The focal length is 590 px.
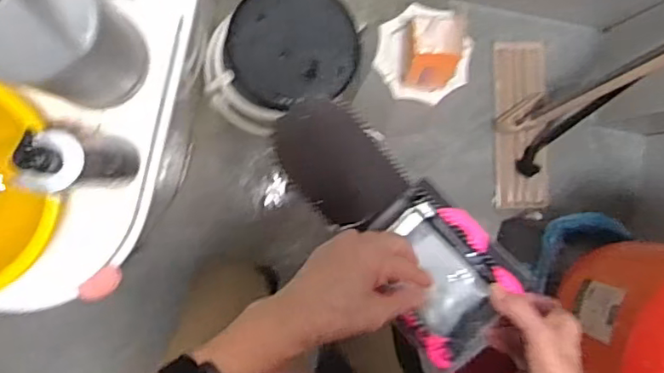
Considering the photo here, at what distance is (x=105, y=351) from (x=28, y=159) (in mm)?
701

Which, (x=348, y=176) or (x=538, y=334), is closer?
(x=538, y=334)

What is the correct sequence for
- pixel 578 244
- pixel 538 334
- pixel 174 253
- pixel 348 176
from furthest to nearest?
1. pixel 174 253
2. pixel 578 244
3. pixel 348 176
4. pixel 538 334

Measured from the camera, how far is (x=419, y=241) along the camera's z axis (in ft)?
1.920

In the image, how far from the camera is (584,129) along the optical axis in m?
1.296

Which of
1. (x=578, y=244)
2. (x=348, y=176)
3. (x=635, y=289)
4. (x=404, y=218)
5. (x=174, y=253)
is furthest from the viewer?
(x=174, y=253)

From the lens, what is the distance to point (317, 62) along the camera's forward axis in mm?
1084

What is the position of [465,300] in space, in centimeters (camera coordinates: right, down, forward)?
(12.8, 10.7, 56.1)

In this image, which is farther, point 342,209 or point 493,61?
point 493,61

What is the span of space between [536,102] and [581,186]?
0.220 metres

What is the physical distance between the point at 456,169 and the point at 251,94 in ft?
1.681

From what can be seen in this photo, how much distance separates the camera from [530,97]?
132.3 centimetres

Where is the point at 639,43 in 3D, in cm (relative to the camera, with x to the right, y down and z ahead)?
(61.1, -28.5, 112.8)

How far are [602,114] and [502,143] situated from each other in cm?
22.1

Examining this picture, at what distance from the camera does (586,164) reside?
1311mm

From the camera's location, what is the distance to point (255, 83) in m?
1.097

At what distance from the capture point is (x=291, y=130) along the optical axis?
503 millimetres

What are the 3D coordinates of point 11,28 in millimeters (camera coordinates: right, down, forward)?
(-294, -146, 553)

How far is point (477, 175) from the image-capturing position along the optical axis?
1.338 metres

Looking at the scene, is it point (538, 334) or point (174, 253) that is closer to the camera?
point (538, 334)

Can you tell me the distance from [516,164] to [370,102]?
1.170 feet

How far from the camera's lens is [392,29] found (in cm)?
103.1

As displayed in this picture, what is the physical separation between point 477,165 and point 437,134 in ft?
0.374
